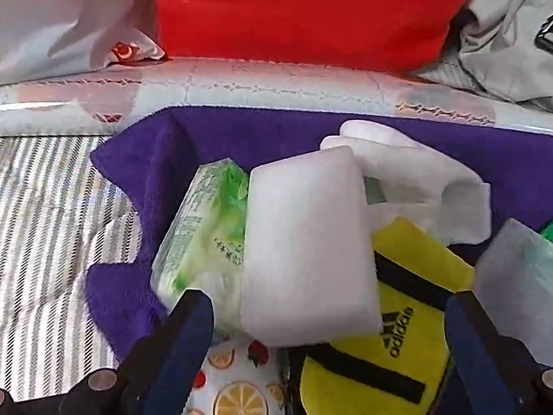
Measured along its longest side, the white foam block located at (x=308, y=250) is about eight centimetres.
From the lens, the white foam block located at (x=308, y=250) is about sixteen centimetres away.
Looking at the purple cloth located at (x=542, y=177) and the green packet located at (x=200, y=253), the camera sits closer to the green packet.
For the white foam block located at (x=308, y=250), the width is five centimetres.
